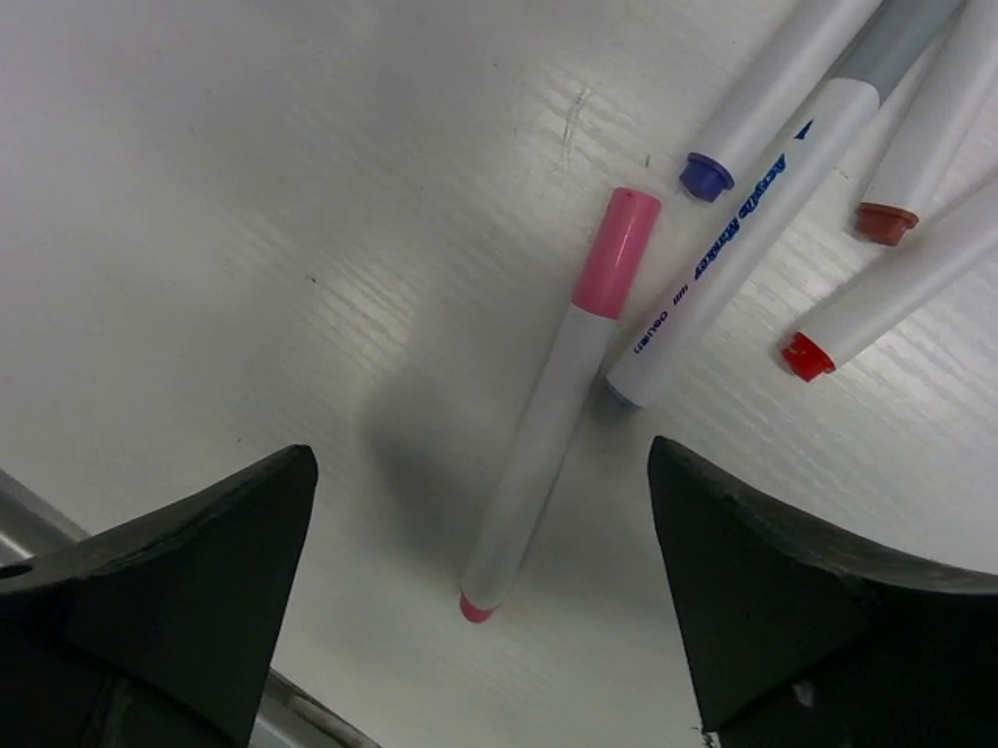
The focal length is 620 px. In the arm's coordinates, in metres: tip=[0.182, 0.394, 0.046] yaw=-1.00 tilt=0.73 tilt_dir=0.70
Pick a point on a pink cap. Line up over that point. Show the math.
Pink cap: at (615, 256)
Where the gripper would land: (491, 437)
Offset right in the image ≈ 0.032 m
Offset up in the image ≈ 0.048 m
Image right, in the arm's axes = (cos(yaw), sin(yaw)) = (cos(-1.00), sin(-1.00)) = (0.540, -0.841)
Image up, in the arm's axes = (-sin(yaw), cos(yaw)) = (0.841, 0.540)
Move = offset right × image right + offset up × image up = 0.032 × (0.540, -0.841) + 0.048 × (0.841, 0.540) = (0.058, -0.001) m
Target = tip + move = (0.182, 0.394) + (0.058, -0.001) = (0.240, 0.393) m
Distance to move = √(0.058² + (-0.001)²) = 0.058 m
Already lined up (within 0.02 m)? 0.058 ≥ 0.02, so no
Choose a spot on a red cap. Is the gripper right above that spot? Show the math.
Red cap: at (808, 362)
Where the gripper would land: (491, 437)
Offset right in the image ≈ 0.078 m
Offset up in the image ≈ 0.022 m
Image right, in the arm's axes = (cos(yaw), sin(yaw)) = (cos(-1.00), sin(-1.00)) = (0.540, -0.841)
Image up, in the arm's axes = (-sin(yaw), cos(yaw)) = (0.841, 0.540)
Move = offset right × image right + offset up × image up = 0.078 × (0.540, -0.841) + 0.022 × (0.841, 0.540) = (0.061, -0.054) m
Target = tip + move = (0.182, 0.394) + (0.061, -0.054) = (0.243, 0.340) m
Distance to move = √(0.061² + (-0.054)²) = 0.081 m
Lined up (within 0.02 m)? 0.081 ≥ 0.02, so no
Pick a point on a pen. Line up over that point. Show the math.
Pen: at (895, 38)
Where the gripper would land: (491, 437)
Offset right in the image ≈ 0.092 m
Offset up in the image ≈ 0.094 m
Image right, in the arm's axes = (cos(yaw), sin(yaw)) = (cos(-1.00), sin(-1.00)) = (0.540, -0.841)
Image up, in the arm's axes = (-sin(yaw), cos(yaw)) = (0.841, 0.540)
Move = offset right × image right + offset up × image up = 0.092 × (0.540, -0.841) + 0.094 × (0.841, 0.540) = (0.129, -0.027) m
Target = tip + move = (0.182, 0.394) + (0.129, -0.027) = (0.311, 0.367) m
Distance to move = √(0.129² + (-0.027)²) = 0.132 m
Already lined up (within 0.02 m)? 0.132 ≥ 0.02, so no
